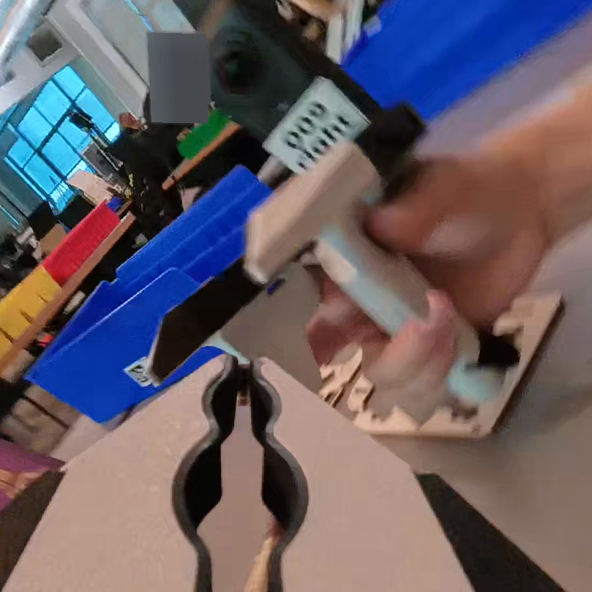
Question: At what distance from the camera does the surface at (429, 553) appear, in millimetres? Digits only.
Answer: 78

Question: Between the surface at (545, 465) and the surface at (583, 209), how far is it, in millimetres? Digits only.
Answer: 111

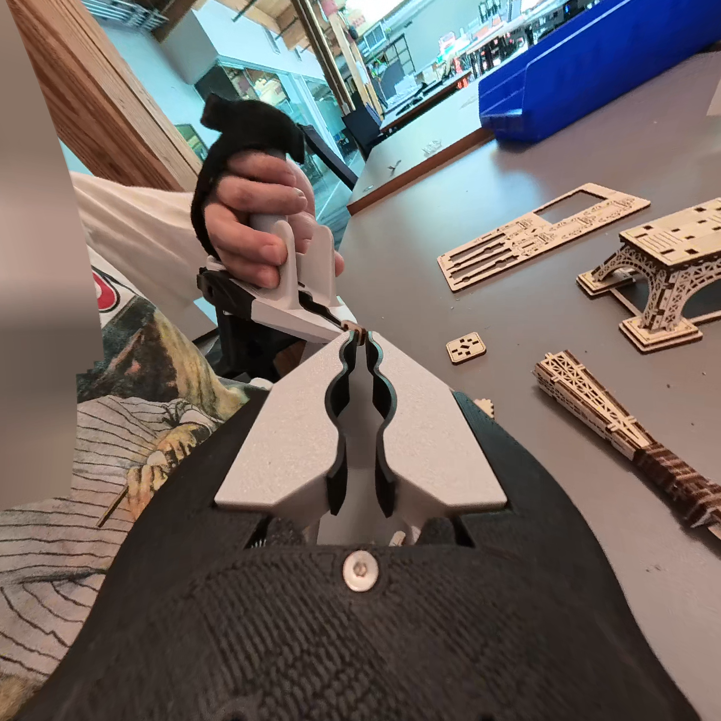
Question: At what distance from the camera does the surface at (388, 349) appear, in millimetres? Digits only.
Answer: 116

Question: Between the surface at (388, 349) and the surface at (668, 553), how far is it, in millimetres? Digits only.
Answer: 125

